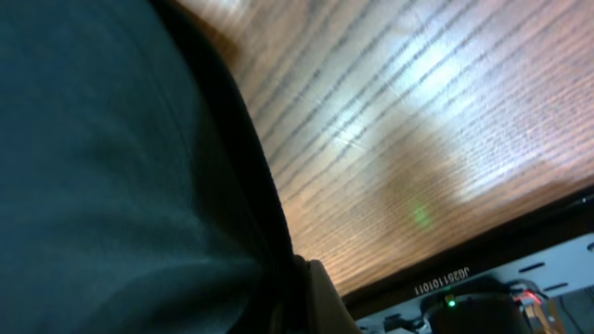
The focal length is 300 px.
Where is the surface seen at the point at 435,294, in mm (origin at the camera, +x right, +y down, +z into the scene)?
(101, 92, 214)

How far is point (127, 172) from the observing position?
0.546ft

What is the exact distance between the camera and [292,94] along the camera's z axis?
147mm

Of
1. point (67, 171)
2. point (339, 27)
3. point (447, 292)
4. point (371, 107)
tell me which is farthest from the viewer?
point (447, 292)

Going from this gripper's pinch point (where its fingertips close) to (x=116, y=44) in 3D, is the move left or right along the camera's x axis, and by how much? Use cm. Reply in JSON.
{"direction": "left", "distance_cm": 7.7}

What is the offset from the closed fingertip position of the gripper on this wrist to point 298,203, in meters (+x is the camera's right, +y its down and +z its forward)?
(0.003, -0.010, 0.107)

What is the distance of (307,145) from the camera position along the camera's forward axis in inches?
6.60

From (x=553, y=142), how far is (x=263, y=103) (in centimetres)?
15.9

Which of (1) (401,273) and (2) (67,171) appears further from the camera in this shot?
(1) (401,273)

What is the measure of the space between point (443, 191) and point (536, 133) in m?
0.058

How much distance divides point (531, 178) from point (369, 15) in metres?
0.146

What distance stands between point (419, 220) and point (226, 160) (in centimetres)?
14.0

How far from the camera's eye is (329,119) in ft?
0.511

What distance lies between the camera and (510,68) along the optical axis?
13.6cm

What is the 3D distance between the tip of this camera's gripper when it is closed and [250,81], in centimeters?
9.1

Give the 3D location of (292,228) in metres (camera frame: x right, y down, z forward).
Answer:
(-0.001, 0.046, 0.220)

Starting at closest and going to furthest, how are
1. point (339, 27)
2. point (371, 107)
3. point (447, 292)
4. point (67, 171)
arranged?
1. point (339, 27)
2. point (371, 107)
3. point (67, 171)
4. point (447, 292)

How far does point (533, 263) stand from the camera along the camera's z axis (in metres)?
0.204

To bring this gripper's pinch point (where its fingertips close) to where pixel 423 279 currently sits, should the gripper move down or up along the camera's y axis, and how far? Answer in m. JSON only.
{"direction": "down", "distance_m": 0.050}

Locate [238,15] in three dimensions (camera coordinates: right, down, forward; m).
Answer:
(-0.023, -0.062, 0.123)

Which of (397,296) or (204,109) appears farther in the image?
(397,296)

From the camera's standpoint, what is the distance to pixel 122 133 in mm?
156

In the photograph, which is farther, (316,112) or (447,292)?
(447,292)

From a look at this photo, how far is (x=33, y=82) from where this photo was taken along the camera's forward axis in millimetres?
144

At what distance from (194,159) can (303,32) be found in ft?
0.274

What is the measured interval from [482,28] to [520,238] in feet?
0.515

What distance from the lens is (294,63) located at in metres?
0.136
